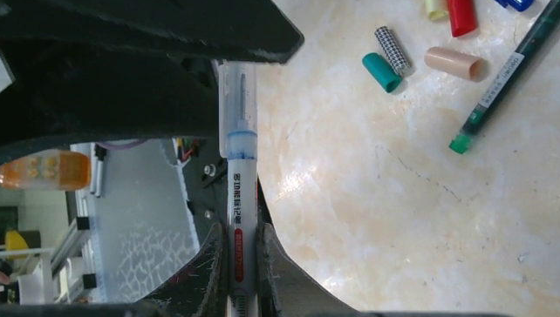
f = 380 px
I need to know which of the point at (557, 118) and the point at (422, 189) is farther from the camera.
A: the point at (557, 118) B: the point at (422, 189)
B
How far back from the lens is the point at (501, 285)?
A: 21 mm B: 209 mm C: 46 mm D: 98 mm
B
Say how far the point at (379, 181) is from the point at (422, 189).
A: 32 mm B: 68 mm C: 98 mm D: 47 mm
A
